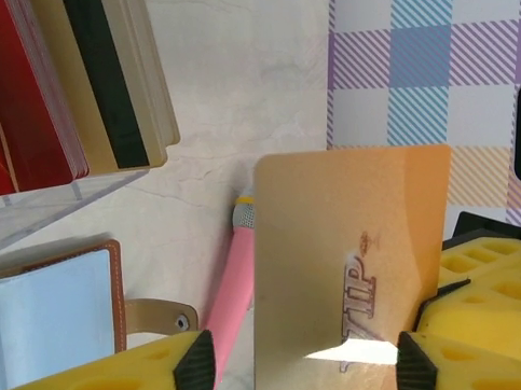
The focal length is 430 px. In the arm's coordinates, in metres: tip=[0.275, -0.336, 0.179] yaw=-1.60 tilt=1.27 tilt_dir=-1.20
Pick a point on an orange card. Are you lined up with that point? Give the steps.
Orange card: at (341, 259)
Where the gripper would land if lowered straight down: (305, 354)
Error right in the picture ≈ 0.001 m
Error up in the picture ≈ 0.021 m
Picture right, in the arm's axes = (cos(yaw), sin(yaw)) = (cos(-1.60), sin(-1.60)) = (-0.029, -1.000)
Picture up, in the arm's axes = (-sin(yaw), cos(yaw)) = (1.000, -0.029)
Move = error right × picture right + error up × picture up = 0.001 × (-0.029, -1.000) + 0.021 × (1.000, -0.029) = (0.021, -0.002) m
Goal = tip + move = (0.275, -0.336) + (0.021, -0.002) = (0.296, -0.338) m
Length of the move = √(0.021² + (-0.002)²) = 0.021 m
Lined up (within 0.02 m)? 0.021 ≥ 0.02, so no
